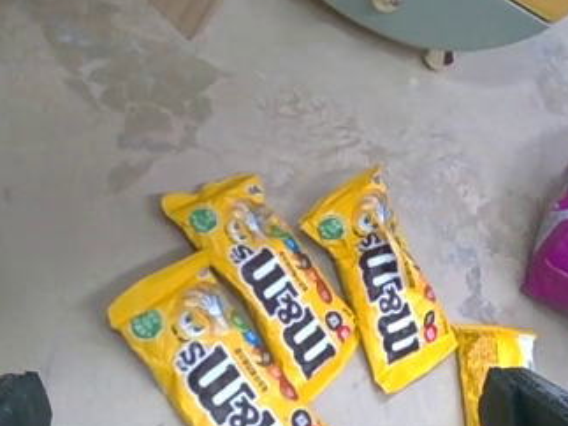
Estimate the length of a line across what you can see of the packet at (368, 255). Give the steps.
True size: about 11.9 cm
Edge pixels: (337, 190), (423, 371)
Size in the image = sqrt((423 - 337)^2 + (371 - 190)^2) = 200 px
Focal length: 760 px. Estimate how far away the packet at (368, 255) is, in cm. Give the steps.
Distance = focal length * true size / size in the image = 760 * 11.9 / 200 = 45.2 cm
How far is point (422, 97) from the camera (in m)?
0.554
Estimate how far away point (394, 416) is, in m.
0.436
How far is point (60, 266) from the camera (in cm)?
37.1
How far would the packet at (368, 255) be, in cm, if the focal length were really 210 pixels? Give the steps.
Distance = focal length * true size / size in the image = 210 * 11.9 / 200 = 12.5 cm
